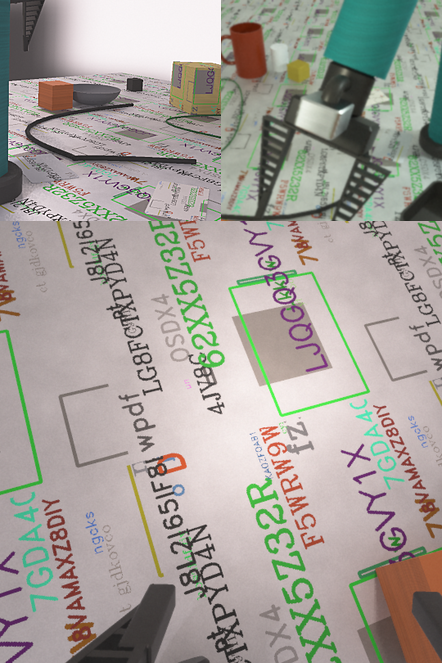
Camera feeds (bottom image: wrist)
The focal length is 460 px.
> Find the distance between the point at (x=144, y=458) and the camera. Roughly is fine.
25 cm
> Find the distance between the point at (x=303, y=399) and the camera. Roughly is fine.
27 cm
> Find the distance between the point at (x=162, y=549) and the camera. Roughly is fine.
23 cm
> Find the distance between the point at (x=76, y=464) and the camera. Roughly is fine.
24 cm
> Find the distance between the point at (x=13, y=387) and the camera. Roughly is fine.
25 cm
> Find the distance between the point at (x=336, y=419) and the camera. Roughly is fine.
27 cm
